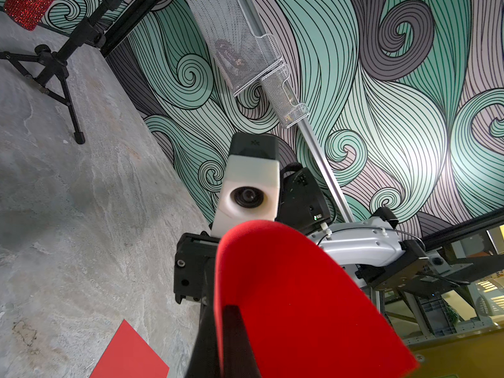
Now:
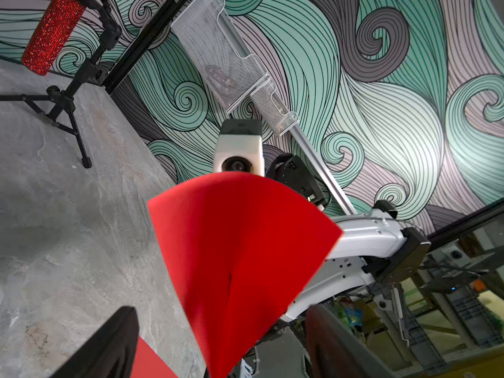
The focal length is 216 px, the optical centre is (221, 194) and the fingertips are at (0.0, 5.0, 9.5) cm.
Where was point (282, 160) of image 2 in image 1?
[292, 169]
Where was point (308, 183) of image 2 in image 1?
[316, 200]
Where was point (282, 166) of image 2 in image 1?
[291, 178]
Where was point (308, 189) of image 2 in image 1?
[316, 208]
